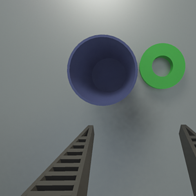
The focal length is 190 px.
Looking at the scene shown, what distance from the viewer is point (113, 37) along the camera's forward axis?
0.233 m

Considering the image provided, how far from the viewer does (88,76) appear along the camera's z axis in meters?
0.301

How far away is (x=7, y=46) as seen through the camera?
339 mm

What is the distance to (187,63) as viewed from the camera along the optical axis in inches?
11.45

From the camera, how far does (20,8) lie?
333mm

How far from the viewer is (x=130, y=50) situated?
23.0 cm

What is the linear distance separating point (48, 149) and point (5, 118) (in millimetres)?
87

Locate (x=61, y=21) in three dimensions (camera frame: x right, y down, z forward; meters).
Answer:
(-0.058, -0.123, 0.323)

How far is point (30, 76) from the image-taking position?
0.335 metres

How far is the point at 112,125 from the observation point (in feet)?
1.033

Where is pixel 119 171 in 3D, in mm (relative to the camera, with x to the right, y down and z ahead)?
(37, 122, 315)

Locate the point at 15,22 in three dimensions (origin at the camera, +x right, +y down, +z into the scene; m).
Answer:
(-0.131, -0.123, 0.335)

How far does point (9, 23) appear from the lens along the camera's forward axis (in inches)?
13.28

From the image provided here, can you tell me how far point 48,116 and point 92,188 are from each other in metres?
0.140
